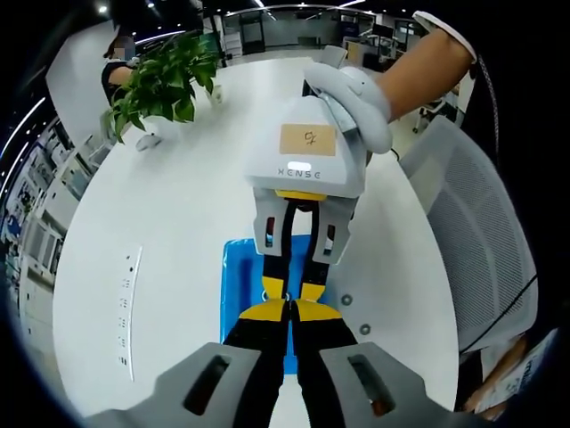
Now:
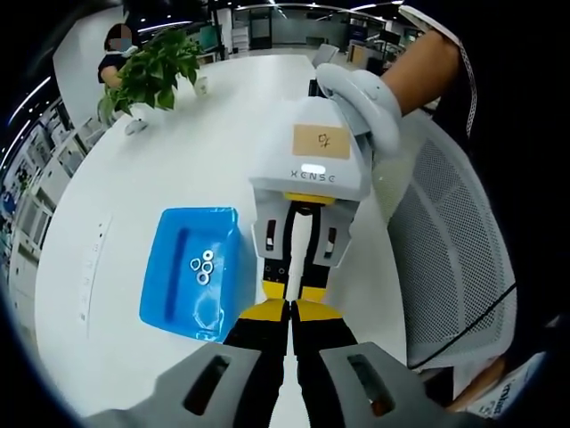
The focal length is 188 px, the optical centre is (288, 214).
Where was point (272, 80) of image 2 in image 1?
[287, 86]
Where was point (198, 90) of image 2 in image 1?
[213, 99]
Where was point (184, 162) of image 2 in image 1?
[222, 181]
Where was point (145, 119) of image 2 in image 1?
[159, 134]
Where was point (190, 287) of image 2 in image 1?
hidden
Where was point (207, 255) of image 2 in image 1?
hidden
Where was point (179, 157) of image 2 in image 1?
[213, 175]
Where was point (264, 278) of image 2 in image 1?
moved
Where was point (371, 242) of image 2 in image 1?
[425, 249]
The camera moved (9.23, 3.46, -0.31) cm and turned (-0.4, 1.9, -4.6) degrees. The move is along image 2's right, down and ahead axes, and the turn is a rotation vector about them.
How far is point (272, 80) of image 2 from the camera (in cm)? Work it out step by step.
Match in image 1: (287, 86)
Lens distortion: too large to triangulate
Estimated depth ~ 68.3 cm
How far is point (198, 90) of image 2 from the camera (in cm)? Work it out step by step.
Match in image 1: (213, 99)
Lens distortion: too large to triangulate
Estimated depth ~ 56.1 cm
